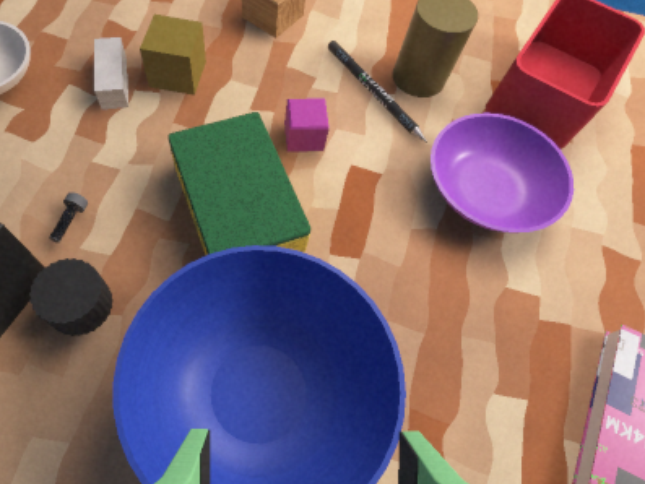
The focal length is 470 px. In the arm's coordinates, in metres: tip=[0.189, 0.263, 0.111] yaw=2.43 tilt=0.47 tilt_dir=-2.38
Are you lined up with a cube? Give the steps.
Cube: at (306, 124)
Where the gripper would land: (278, 466)
Offset right in the image ≈ 0.019 m
Offset up in the image ≈ 0.232 m
Image right, in the arm's axes = (cos(yaw), sin(yaw)) = (cos(2.43), sin(2.43)) = (-0.757, 0.653)
Image up, in the arm's axes = (-sin(yaw), cos(yaw)) = (-0.653, -0.757)
Move = offset right × image right + offset up × image up = 0.019 × (-0.757, 0.653) + 0.232 × (-0.653, -0.757) = (-0.166, -0.163) m
New position = tip + move = (0.189, 0.263) + (-0.166, -0.163) = (0.023, 0.100) m
Distance to move = √((-0.166)² + (-0.163)²) = 0.233 m
Lined up (within 0.02 m)? 0.233 ≥ 0.02, so no
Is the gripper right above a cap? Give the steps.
Cap: at (72, 296)
Where the gripper would land: (278, 466)
Offset right in the image ≈ -0.127 m
Offset up in the image ≈ 0.094 m
Image right, in the arm's axes = (cos(yaw), sin(yaw)) = (cos(2.43), sin(2.43)) = (-0.757, 0.653)
Image up, in the arm's axes = (-sin(yaw), cos(yaw)) = (-0.653, -0.757)
Move = offset right × image right + offset up × image up = -0.127 × (-0.757, 0.653) + 0.094 × (-0.653, -0.757) = (0.035, -0.154) m
New position = tip + move = (0.189, 0.263) + (0.035, -0.154) = (0.224, 0.109) m
Distance to move = √(0.035² + (-0.154)²) = 0.158 m
Lined up (within 0.02 m)? 0.158 ≥ 0.02, so no
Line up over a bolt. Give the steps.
Bolt: at (69, 215)
Where the gripper would land: (278, 466)
Offset right in the image ≈ -0.147 m
Offset up in the image ≈ 0.160 m
Image right, in the arm's axes = (cos(yaw), sin(yaw)) = (cos(2.43), sin(2.43)) = (-0.757, 0.653)
Image up, in the arm's axes = (-sin(yaw), cos(yaw)) = (-0.653, -0.757)
Move = offset right × image right + offset up × image up = -0.147 × (-0.757, 0.653) + 0.160 × (-0.653, -0.757) = (0.007, -0.217) m
New position = tip + move = (0.189, 0.263) + (0.007, -0.217) = (0.196, 0.046) m
Distance to move = √(0.007² + (-0.217)²) = 0.217 m
Lined up before moving (within 0.02 m)? 0.217 ≥ 0.02, so no
